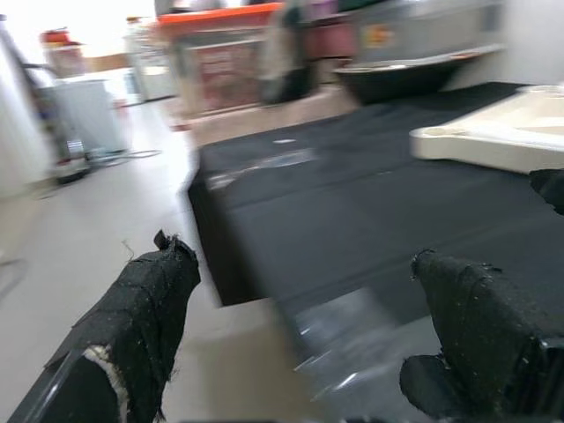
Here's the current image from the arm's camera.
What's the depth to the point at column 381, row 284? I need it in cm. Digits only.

28.6

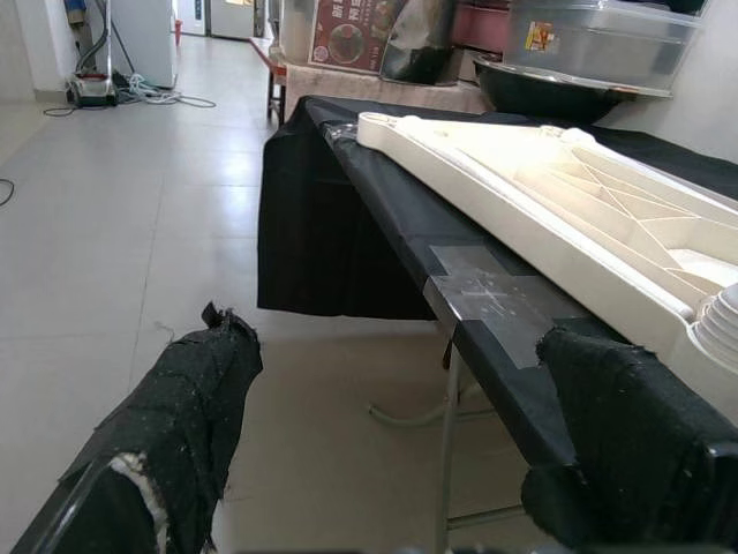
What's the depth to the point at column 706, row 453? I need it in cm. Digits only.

6.2

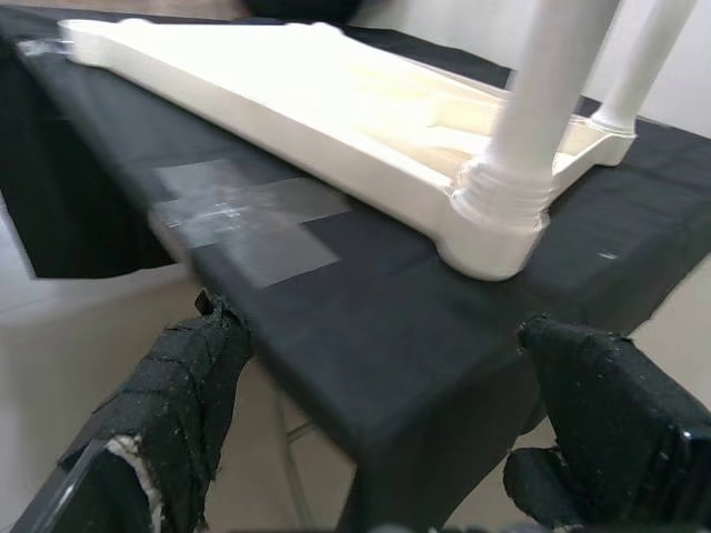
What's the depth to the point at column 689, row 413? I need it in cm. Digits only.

6.6

